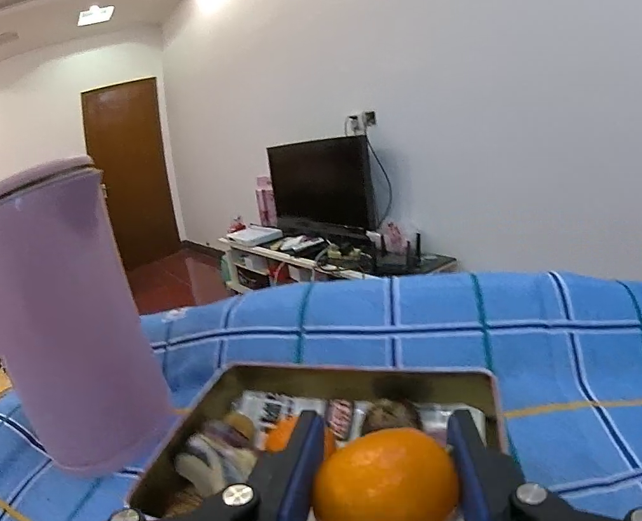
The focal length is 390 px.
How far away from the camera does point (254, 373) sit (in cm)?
29.2

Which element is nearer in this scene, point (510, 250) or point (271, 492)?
point (271, 492)

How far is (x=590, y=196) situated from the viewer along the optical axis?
1.070 metres

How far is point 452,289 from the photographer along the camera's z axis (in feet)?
1.097

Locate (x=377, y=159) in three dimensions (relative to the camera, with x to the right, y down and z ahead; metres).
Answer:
(0.241, -0.460, 1.713)

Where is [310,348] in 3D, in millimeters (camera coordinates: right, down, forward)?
(-10, 74, 325)

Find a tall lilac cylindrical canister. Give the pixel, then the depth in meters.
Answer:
(59,321), 0.223 meters

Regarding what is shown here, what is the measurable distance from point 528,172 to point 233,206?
2.403m

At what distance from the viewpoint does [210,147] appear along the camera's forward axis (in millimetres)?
3251

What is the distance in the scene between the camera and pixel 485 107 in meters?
1.303

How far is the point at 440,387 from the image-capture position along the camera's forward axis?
0.250 metres

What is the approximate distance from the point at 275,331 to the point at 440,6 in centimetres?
155.8

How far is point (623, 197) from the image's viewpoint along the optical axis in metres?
0.971

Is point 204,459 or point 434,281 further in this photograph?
point 434,281

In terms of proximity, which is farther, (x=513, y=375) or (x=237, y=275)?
(x=237, y=275)

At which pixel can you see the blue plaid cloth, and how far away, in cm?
(587, 346), 27.0 cm

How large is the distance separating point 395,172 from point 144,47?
12.409 feet

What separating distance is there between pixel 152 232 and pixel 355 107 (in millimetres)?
3152

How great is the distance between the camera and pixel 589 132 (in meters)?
1.015
